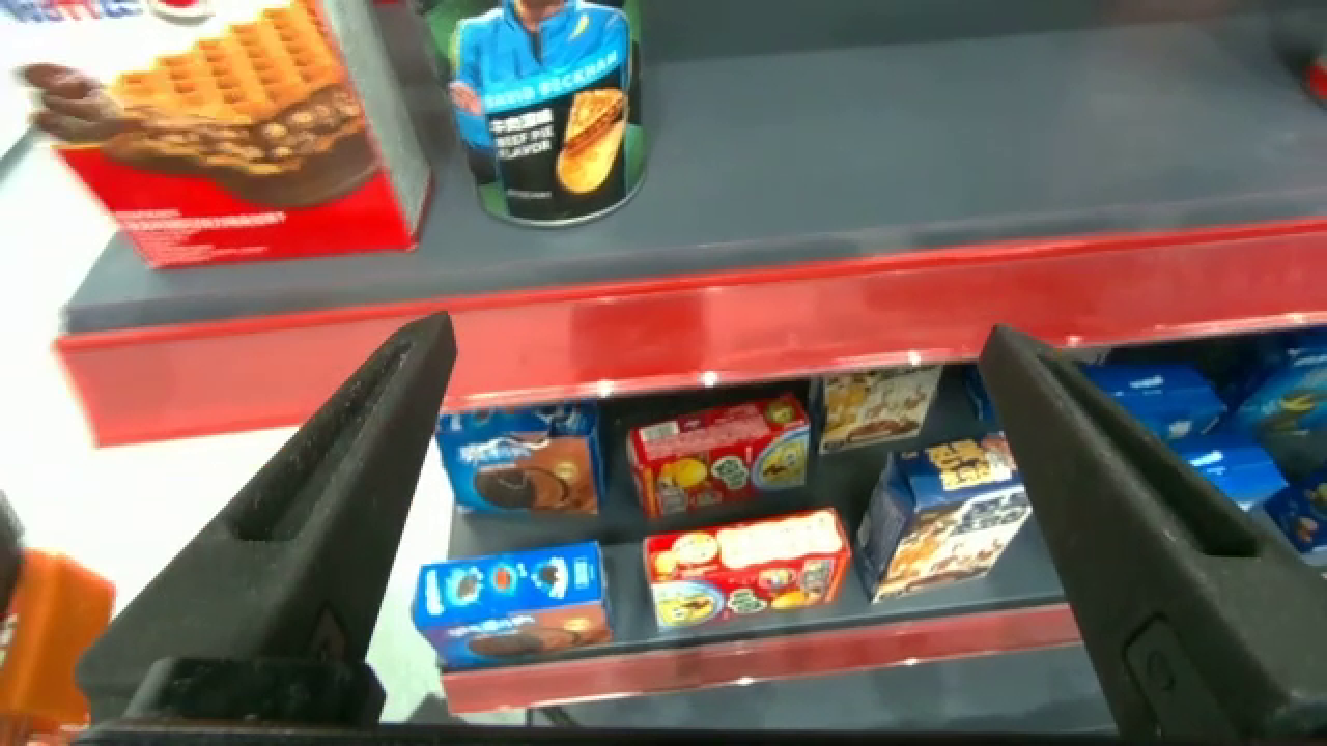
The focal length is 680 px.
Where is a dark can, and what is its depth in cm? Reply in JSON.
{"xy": [535, 59], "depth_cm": 20.2}
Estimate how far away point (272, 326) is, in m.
0.227
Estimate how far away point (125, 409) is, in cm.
23.3
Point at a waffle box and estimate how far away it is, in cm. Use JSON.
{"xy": [509, 608], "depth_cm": 48.4}
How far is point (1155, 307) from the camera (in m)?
0.244
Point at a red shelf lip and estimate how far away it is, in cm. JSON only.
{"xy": [892, 309], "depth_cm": 23.8}
